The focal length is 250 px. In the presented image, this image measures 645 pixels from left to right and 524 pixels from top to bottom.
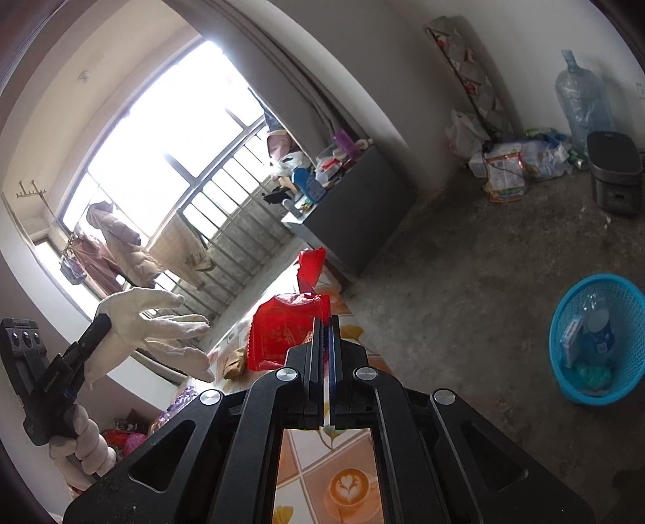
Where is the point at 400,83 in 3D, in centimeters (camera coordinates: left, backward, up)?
(-35.5, -95.5, 90.5)

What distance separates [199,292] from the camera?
232.7 centimetres

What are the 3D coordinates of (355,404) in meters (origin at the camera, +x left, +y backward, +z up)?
(-0.008, -0.070, -0.045)

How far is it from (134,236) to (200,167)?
1.03 metres

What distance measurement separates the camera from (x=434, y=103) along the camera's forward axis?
1037 millimetres

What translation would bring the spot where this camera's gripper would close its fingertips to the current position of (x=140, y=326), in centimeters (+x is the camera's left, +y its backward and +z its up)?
(16.9, -3.7, -1.8)

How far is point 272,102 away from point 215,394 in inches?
56.63

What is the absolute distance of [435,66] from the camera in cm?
96.6

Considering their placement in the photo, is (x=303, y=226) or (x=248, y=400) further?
(x=303, y=226)

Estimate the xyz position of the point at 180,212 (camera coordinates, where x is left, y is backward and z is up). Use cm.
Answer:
(141.3, -200.2, 49.4)

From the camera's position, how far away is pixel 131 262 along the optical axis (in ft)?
4.78

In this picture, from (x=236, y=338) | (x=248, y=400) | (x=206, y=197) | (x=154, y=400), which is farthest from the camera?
(x=206, y=197)

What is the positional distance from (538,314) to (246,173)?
7.835 ft

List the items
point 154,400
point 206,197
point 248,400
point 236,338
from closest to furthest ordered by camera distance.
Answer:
point 248,400
point 236,338
point 154,400
point 206,197

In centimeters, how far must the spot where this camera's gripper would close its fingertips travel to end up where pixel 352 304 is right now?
101.3

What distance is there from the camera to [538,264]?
0.58 m

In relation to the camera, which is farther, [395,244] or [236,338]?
[395,244]

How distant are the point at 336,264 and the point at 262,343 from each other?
1.09 metres

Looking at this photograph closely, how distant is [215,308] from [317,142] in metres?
2.00

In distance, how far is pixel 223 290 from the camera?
95.31 inches

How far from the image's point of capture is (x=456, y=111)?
3.391 feet

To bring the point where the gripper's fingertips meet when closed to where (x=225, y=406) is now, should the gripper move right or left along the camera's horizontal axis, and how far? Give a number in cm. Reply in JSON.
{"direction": "left", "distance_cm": 3.4}

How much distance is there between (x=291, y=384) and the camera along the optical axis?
0.07 meters

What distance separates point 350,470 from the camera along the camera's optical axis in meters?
0.17

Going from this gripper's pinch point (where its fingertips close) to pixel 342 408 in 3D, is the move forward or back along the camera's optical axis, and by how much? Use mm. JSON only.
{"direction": "back", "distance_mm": 60}

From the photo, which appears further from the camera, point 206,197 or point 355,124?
point 206,197

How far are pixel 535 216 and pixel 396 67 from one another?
954 mm
